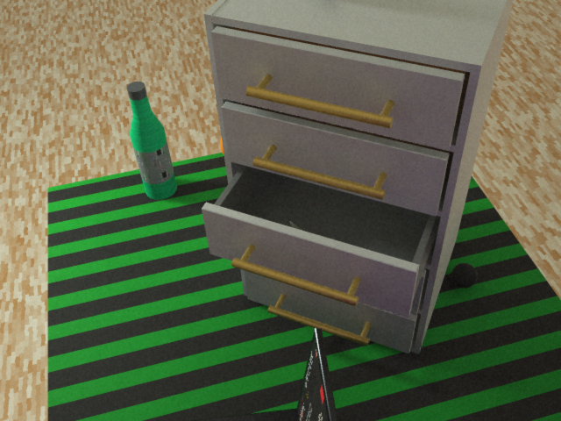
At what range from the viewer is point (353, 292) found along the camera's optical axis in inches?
27.20

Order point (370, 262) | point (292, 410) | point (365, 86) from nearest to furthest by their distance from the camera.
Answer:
point (365, 86) → point (370, 262) → point (292, 410)

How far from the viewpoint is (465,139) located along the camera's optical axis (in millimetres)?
624

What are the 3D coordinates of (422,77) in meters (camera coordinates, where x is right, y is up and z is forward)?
(0.133, 0.124, 0.582)

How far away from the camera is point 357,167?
0.694m

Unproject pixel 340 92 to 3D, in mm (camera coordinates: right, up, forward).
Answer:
(61, 120, 633)

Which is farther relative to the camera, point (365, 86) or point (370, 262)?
point (370, 262)

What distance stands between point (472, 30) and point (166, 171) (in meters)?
0.659

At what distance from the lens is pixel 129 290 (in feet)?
3.337

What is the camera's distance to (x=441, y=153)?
643 millimetres

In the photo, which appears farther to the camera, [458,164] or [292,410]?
[292,410]

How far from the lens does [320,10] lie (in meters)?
0.645

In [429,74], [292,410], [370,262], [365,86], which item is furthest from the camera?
[292,410]

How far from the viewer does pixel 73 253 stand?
42.51 inches

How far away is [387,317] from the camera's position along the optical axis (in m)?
0.862

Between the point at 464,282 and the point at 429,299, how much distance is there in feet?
0.575

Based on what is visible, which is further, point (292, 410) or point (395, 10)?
point (292, 410)

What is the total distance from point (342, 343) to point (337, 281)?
0.236 meters

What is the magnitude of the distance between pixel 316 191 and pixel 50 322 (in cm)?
47.3

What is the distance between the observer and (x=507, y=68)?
273.8cm

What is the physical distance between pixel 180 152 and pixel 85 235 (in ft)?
4.463

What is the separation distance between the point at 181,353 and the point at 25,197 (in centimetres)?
159.9

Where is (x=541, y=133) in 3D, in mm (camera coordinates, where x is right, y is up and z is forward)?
(1014, 298, 2422)
